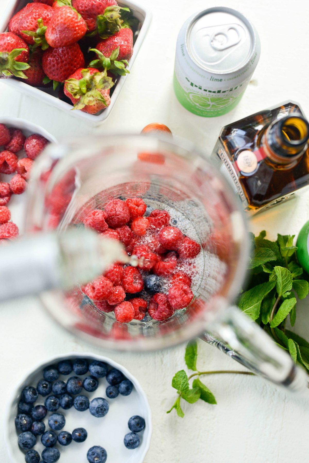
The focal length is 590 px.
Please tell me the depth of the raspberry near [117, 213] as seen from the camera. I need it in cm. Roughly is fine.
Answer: 47 cm.
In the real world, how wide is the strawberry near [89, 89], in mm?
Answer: 37 mm.
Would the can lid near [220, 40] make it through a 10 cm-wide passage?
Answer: Yep.
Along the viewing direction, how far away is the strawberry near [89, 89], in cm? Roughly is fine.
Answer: 51 cm.
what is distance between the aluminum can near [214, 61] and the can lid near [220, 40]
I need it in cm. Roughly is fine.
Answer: 2 cm.
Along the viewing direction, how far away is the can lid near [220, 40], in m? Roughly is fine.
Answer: 0.48 m.
